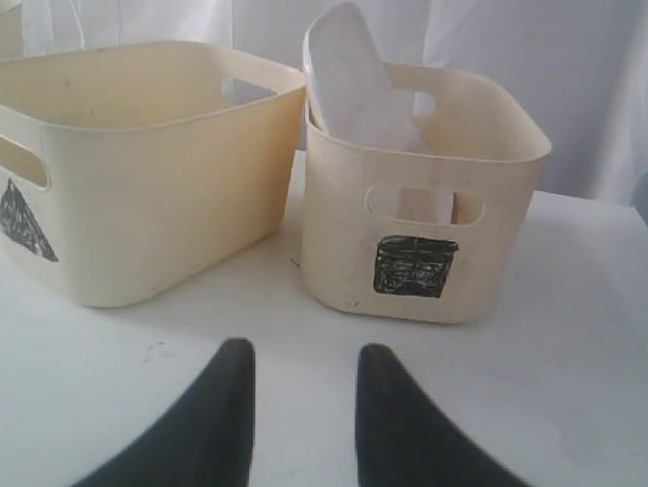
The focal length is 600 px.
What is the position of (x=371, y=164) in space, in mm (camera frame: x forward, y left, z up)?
(379, -30, 50)

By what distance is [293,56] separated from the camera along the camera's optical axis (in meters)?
0.762

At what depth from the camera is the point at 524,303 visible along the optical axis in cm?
51.3

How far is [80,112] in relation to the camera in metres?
0.528

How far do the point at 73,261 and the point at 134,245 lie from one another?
1.71 inches

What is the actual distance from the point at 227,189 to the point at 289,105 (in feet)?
0.276

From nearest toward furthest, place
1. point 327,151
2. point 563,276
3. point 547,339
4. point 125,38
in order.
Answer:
point 327,151 → point 547,339 → point 563,276 → point 125,38

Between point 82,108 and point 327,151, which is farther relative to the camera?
point 82,108

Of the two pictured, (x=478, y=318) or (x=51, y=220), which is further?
(x=478, y=318)

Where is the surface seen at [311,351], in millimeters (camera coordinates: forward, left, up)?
(430, 9, -77)

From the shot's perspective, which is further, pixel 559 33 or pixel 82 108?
pixel 559 33

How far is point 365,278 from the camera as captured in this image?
44.5cm

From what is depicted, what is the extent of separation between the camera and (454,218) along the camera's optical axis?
441 millimetres

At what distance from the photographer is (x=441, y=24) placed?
0.710m

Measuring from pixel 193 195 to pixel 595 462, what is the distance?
0.314m

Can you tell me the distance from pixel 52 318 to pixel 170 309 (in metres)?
0.083

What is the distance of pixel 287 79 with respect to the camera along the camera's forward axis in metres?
0.538

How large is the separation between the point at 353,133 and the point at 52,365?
0.278 m

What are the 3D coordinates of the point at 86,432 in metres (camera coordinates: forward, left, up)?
(0.349, 0.137, -0.109)

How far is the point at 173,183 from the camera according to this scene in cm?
41.1

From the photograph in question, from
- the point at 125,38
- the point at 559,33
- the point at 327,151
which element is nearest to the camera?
the point at 327,151

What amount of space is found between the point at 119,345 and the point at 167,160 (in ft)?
0.433

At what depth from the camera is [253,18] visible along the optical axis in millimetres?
751
